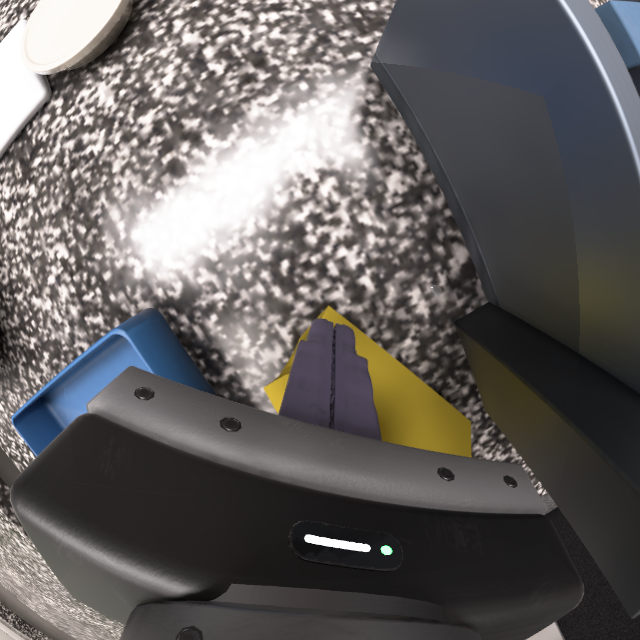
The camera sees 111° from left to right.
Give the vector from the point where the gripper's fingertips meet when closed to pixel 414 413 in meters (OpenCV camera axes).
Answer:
(0.054, 0.046, 0.009)

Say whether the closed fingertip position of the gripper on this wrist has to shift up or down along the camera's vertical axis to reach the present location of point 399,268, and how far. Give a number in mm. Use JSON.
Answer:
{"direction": "up", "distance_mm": 45}

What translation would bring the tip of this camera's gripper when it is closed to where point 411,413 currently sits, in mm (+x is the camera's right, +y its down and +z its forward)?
(51, 45, 7)

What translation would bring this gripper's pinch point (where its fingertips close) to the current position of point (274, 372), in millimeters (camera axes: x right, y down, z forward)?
(-36, 25, 42)

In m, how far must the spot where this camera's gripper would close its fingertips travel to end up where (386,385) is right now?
0.047

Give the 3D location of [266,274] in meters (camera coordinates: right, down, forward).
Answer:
(-0.034, -0.029, 0.207)

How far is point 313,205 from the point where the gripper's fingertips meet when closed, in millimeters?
83

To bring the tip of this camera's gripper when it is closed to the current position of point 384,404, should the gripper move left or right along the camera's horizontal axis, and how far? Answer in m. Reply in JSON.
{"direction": "right", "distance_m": 0.033}

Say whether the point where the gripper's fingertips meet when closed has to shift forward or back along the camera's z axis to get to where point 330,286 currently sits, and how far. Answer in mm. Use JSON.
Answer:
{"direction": "forward", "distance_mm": 25}

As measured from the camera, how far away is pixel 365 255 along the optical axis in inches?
8.04

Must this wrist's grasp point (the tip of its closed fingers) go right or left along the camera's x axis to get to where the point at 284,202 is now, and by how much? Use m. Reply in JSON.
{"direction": "left", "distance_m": 0.026}

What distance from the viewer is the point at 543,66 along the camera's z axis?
0.059 meters

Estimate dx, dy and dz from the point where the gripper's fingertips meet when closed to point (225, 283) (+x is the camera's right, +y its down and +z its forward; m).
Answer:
(-0.066, -0.036, 0.022)

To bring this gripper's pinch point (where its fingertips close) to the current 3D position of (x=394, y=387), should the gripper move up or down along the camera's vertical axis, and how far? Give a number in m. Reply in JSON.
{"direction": "down", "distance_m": 0.030}

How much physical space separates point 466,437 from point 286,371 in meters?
0.137

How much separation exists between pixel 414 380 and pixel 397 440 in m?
0.057

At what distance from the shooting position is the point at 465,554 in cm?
4.5

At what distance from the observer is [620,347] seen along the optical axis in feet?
0.286

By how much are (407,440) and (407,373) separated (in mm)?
54

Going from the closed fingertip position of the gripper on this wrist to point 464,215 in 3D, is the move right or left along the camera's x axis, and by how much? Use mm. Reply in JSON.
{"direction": "right", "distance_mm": 82}
